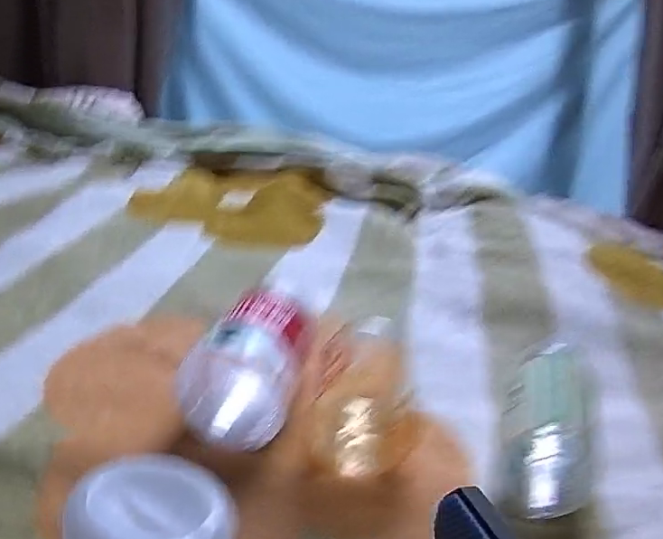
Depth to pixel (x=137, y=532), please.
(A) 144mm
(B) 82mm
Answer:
(A)
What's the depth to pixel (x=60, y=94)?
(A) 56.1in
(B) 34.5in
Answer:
(B)
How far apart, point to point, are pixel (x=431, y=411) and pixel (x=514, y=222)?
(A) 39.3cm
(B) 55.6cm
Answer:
(A)
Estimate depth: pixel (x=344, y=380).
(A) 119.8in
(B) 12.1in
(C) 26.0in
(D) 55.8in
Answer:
(B)
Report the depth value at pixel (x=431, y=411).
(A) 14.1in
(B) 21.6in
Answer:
(A)
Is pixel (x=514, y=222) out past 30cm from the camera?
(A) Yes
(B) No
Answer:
(A)
